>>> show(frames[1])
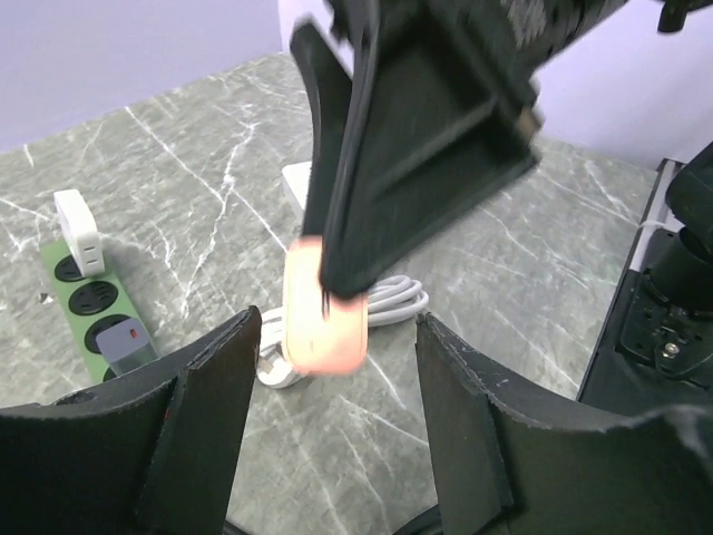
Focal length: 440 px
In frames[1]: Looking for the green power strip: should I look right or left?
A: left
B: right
A
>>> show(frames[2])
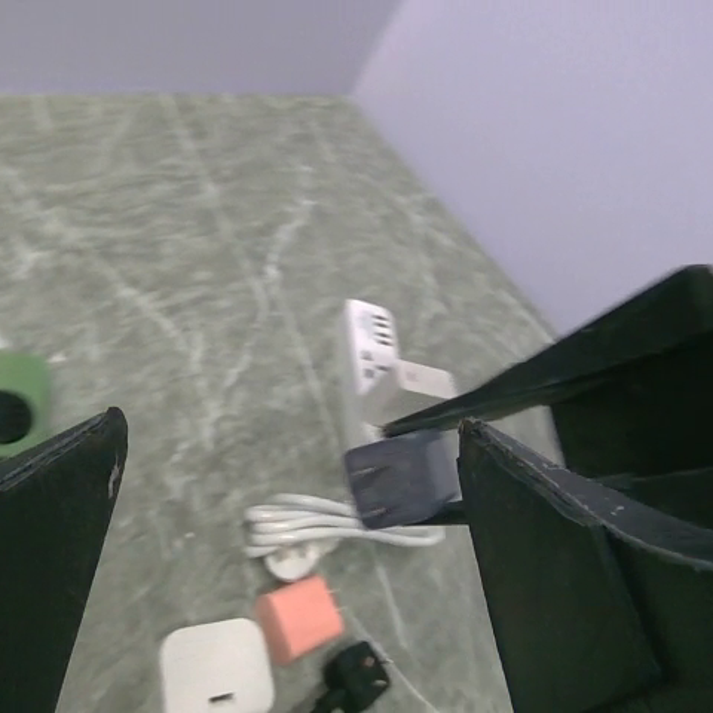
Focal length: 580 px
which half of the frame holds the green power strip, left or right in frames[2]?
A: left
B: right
A
